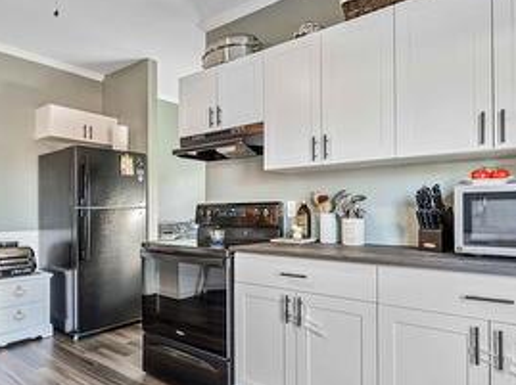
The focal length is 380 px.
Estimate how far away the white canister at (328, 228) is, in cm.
232.2
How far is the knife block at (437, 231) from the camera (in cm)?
185.5
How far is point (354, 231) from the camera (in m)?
2.21
